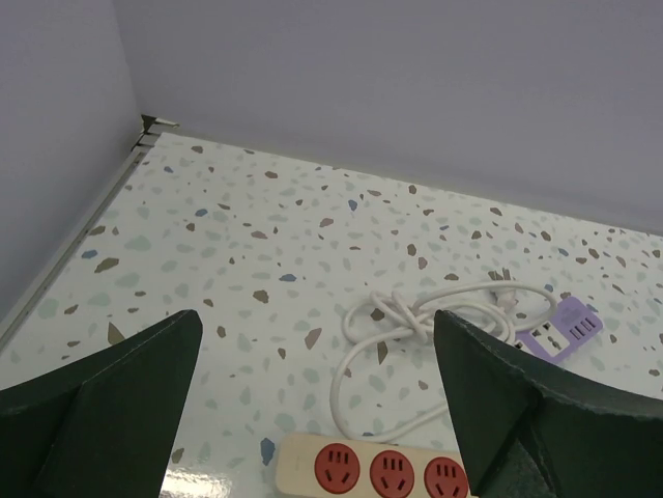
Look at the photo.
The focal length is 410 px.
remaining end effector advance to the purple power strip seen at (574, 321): 16.0 cm
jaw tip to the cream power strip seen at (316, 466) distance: 22.1 cm
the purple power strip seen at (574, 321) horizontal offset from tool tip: right: 27.5 cm
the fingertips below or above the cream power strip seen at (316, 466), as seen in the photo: above
